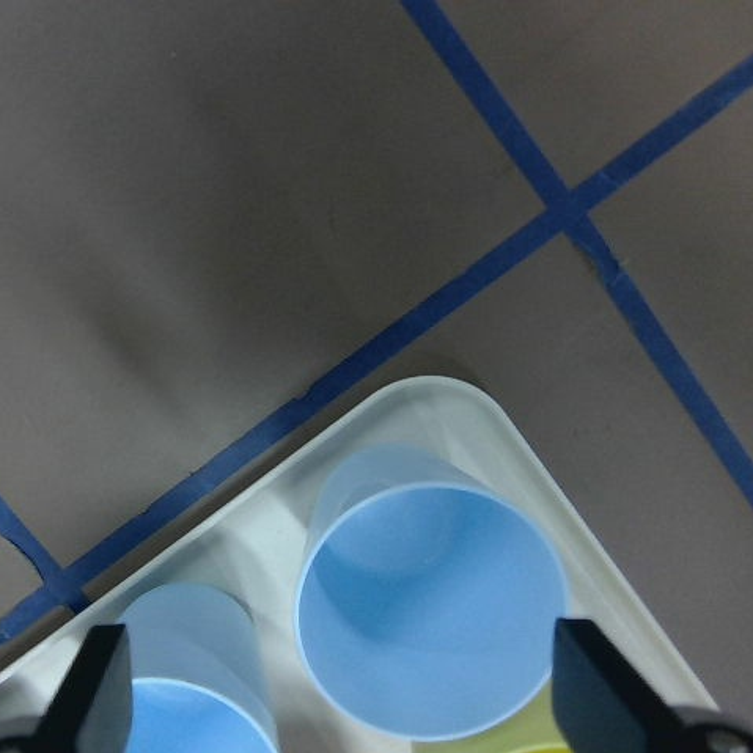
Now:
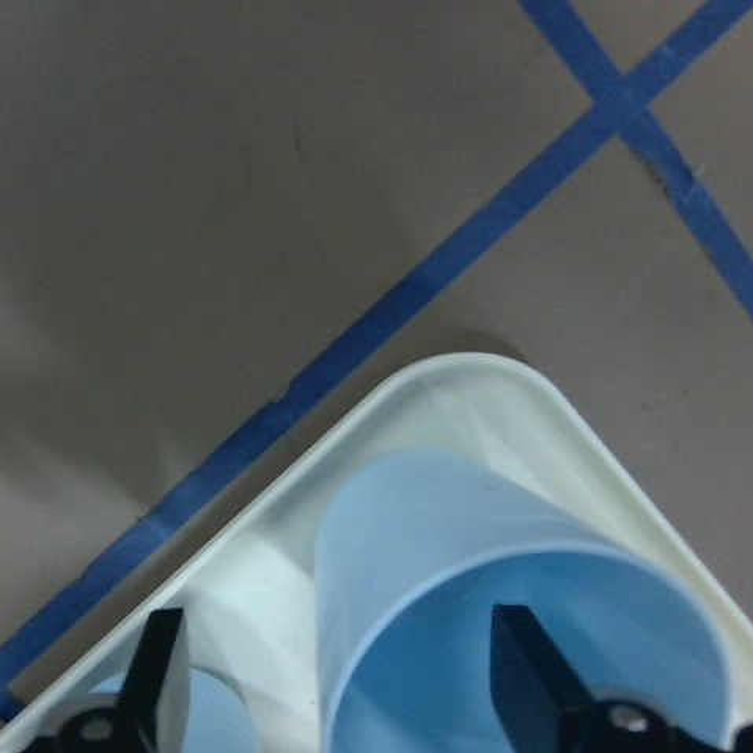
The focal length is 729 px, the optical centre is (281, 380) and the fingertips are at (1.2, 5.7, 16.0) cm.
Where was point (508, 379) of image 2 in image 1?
[469, 400]
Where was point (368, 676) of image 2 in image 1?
[334, 588]
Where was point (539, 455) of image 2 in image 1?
[490, 459]
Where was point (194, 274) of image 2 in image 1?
[249, 302]
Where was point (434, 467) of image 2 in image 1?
[407, 458]
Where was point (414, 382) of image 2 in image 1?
[398, 394]
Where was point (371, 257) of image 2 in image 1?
[376, 303]
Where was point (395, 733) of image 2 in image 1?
[352, 634]
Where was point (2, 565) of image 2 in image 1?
[91, 496]
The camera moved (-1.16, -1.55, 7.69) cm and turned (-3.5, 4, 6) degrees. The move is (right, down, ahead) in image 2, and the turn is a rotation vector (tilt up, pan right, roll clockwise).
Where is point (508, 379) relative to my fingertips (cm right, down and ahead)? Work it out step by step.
Same point in image 1: (469, 400)
Lens distortion: small
Without the rotation = (469, 400) rotated by (3.5, -4, -6) degrees = (415, 339)
Shift in x = 415 − 508 = -93 px
Pixels from centre = 415 − 281 = 134 px
Depth = (focal length × move right − pixels from centre × move ahead) / shift = (729 × (-1.16) − 134 × 7.69) / (-93) = (-845.64 − 1030.46) / (-93) = -1876.1 / (-93) = 20.2 cm
Right of the camera = (x − centre x) × depth / focal length = (508 − 281) × 20.2 / 729 = 6.3 cm
Down from the camera = (y − centre y) × depth / focal length = (379 − 380) × 20.2 / 729 = 0.0 cm
Offset = (right, down, depth) − fingertips = (6.3, 0.0, 20.2) − (1.2, 5.7, 16.0) = (5.1, -5.7, 4.2) cm
Between the fingers? no
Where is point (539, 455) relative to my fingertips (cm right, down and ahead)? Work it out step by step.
Same point in image 1: (490, 459)
Lens distortion: small
Without the rotation = (490, 459) rotated by (3.5, -4, -6) degrees = (440, 394)
Shift in x = 440 − 539 = -99 px
Pixels from centre = 440 − 281 = 159 px
Depth = (focal length × move right − pixels from centre × move ahead) / shift = (729 × (-1.16) − 159 × 7.69) / (-99) = (-845.64 − 1222.71) / (-99) = -2068.35 / (-99) = 20.9 cm
Right of the camera = (x − centre x) × depth / focal length = (539 − 281) × 20.9 / 729 = 7.4 cm
Down from the camera = (y − centre y) × depth / focal length = (455 − 380) × 20.9 / 729 = 2.2 cm
Offset = (right, down, depth) − fingertips = (7.4, 2.2, 20.9) − (1.2, 5.7, 16.0) = (6.2, -3.5, 4.9) cm
Between the fingers? no
